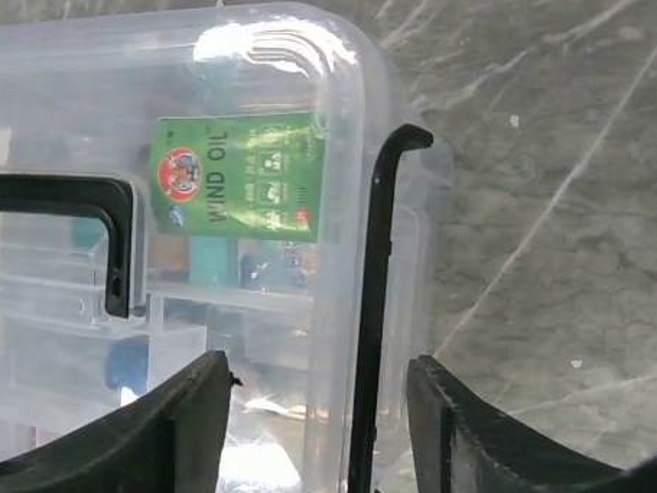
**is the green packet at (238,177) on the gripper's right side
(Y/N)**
N

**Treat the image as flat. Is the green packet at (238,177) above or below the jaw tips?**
Above

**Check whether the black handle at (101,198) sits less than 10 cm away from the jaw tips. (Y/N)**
Y

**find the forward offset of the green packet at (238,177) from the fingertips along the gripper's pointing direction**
Approx. 3.8 cm

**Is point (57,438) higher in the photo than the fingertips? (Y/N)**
N

